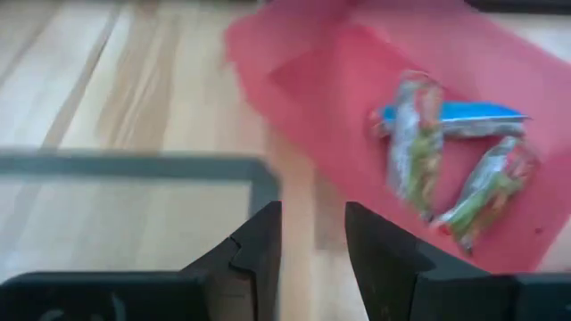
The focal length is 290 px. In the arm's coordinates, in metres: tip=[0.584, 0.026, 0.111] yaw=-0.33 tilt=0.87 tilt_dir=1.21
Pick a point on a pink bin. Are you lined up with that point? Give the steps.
Pink bin: pixel (358, 106)
Where the gripper would land if lowered vertically: (293, 266)
Offset right in the image ~ 0.065 m
Offset up in the image ~ 0.151 m
Image right, in the arm's axes = (cos(yaw), sin(yaw)) = (cos(-0.33), sin(-0.33)) = (0.946, -0.324)
Image up, in the arm's axes = (-sin(yaw), cos(yaw)) = (0.324, 0.946)
Move = offset right * image right + offset up * image up = 0.065 * (0.946, -0.324) + 0.151 * (0.324, 0.946) = (0.110, 0.122) m
New position = tip + move = (0.584, 0.026) + (0.110, 0.122) = (0.694, 0.148) m
Length of the move = sqrt(0.110**2 + 0.122**2) = 0.164 m
Lined up (within 0.02 m)? 0.164 >= 0.02, so no
